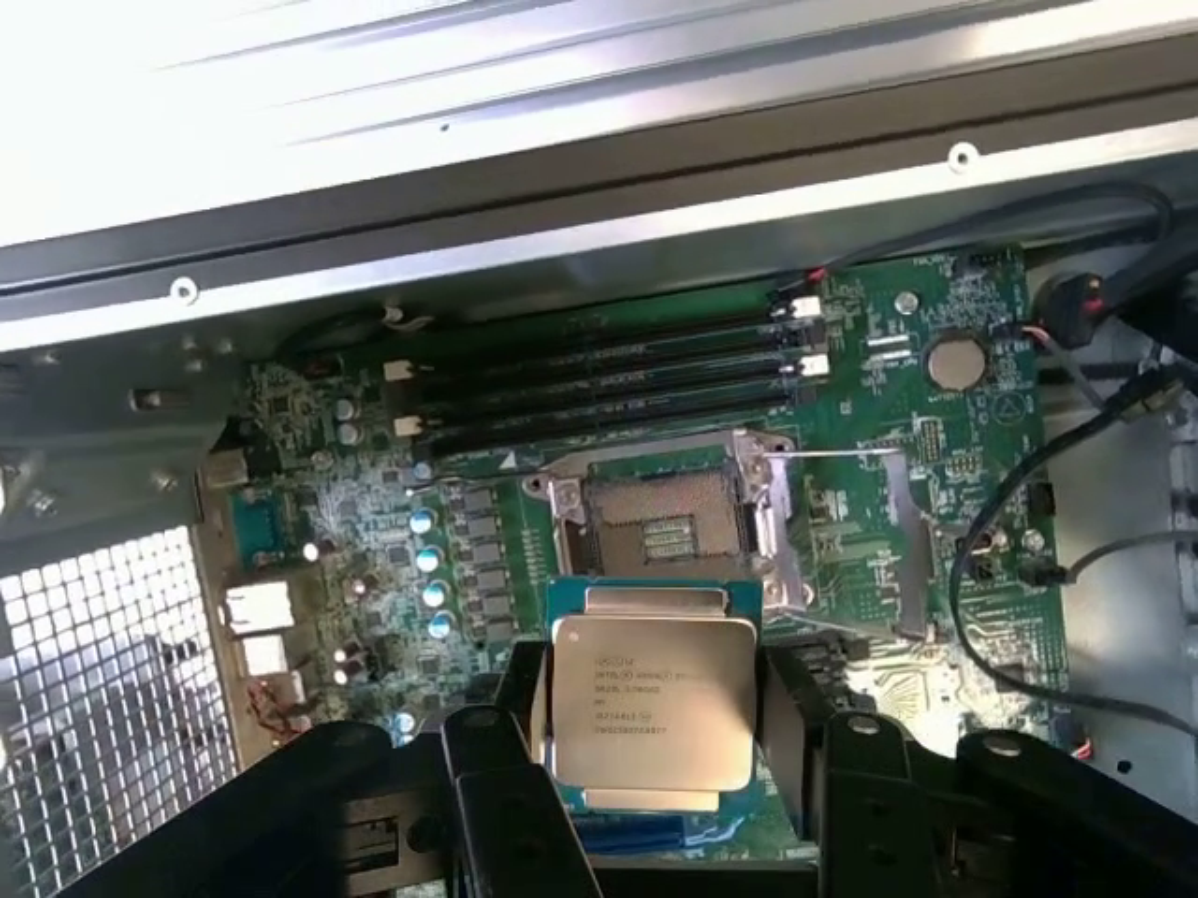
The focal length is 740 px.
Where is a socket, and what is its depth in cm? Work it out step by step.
Pixel: (671, 519)
Edges: (557, 527), (786, 514)
Size in pixels = √((786 - 557)² + (527 - 514)²) = 229 px
True size ≈ 8.7 cm
Depth = focal length × true size / size in pixels = 740 × 8.7 / 229 = 28.1 cm
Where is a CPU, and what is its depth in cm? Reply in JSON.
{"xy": [652, 721], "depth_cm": 13.9}
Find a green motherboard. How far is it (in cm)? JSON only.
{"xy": [880, 335], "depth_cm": 27.6}
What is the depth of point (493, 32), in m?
0.30
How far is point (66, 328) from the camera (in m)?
0.14
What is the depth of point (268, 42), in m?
0.30
